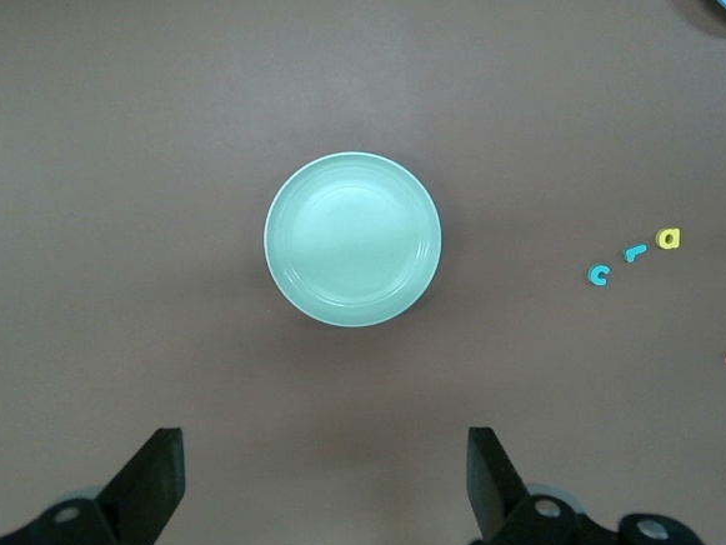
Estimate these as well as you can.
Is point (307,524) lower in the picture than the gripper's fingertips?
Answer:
yes
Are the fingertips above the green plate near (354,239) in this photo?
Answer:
no
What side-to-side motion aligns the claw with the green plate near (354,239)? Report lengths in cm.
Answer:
0.6 cm right
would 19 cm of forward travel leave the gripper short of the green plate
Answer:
yes
